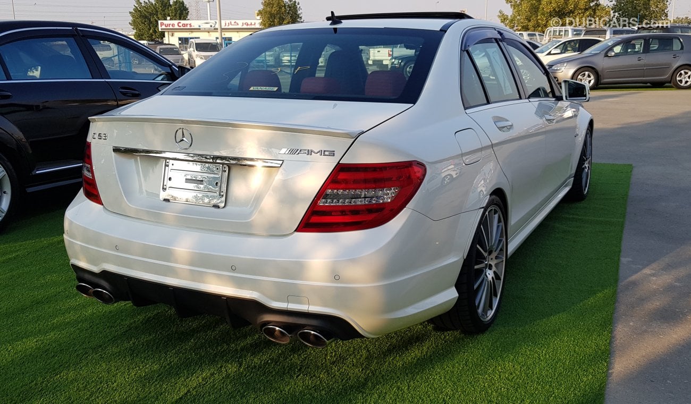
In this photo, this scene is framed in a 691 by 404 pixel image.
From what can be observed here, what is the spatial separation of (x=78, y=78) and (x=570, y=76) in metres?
16.0

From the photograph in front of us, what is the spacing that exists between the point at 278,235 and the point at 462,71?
1.39 metres

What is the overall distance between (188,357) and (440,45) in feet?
6.54

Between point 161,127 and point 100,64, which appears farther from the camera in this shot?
point 100,64

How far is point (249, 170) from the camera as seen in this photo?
8.00 feet

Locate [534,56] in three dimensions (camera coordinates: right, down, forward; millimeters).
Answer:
(1439, -1104, 4680)

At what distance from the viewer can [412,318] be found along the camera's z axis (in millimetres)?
2553

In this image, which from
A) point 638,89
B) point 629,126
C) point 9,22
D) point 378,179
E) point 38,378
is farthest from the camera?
point 638,89

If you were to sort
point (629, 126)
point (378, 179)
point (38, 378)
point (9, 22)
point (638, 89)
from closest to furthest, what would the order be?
1. point (378, 179)
2. point (38, 378)
3. point (9, 22)
4. point (629, 126)
5. point (638, 89)

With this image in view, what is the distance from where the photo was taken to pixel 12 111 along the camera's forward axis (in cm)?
494

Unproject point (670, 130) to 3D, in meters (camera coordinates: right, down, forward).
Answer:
(5.51, -1.21, 10.44)

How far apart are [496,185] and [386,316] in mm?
1042

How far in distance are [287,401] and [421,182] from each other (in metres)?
1.09

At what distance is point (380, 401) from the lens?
8.53ft

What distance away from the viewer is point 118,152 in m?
2.77

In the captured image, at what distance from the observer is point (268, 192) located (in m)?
2.40

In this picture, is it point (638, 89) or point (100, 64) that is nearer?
point (100, 64)

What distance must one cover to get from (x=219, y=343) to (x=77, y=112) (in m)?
3.22

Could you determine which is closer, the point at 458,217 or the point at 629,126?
the point at 458,217

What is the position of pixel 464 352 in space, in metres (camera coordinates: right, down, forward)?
(0.58, 0.73, 2.98)

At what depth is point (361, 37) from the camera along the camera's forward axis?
336 centimetres

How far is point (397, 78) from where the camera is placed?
9.50ft

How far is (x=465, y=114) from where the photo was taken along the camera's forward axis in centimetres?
296
